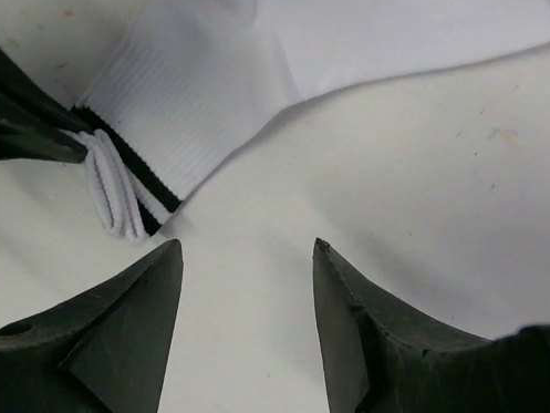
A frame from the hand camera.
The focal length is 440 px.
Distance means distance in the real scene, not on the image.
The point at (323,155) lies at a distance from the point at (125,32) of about 11.6 centimetres.
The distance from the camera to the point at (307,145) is 20.8 centimetres.
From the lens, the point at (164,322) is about 12.4 centimetres away.
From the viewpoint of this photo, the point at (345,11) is 18.7 centimetres away.
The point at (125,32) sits 21.2 centimetres from the camera.
